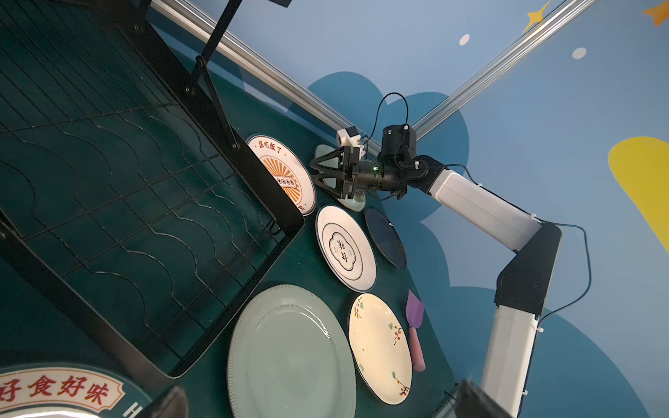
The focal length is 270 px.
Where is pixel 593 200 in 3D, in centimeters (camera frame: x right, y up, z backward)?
(61.8, 1.5, -67.6)

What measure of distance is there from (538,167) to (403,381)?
2.088ft

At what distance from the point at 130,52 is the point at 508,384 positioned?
71.2 cm

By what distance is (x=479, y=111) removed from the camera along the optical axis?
2.879 feet

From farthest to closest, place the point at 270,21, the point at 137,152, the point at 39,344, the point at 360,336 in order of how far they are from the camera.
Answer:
the point at 270,21
the point at 360,336
the point at 137,152
the point at 39,344

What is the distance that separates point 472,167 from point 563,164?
0.21m

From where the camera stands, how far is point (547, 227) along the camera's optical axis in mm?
393

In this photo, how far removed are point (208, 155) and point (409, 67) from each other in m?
0.58

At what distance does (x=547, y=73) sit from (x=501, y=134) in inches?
6.67

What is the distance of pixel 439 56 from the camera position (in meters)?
0.77

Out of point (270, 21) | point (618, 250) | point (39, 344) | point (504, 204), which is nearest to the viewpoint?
point (39, 344)

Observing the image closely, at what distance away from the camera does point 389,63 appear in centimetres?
72.5

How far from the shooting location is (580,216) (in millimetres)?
681

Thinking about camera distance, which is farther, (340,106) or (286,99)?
(340,106)

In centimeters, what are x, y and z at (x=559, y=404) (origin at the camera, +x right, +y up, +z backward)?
(53.9, -43.5, -61.7)

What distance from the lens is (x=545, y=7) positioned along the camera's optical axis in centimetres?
76.4

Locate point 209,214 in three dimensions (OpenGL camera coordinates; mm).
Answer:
(-176, -9, -364)

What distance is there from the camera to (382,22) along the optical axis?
630 mm

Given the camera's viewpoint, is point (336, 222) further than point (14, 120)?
Yes

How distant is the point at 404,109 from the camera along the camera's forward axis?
884 mm

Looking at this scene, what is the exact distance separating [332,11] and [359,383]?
654 mm

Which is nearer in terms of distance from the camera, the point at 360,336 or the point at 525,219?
the point at 525,219

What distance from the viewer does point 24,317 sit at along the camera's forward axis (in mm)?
190
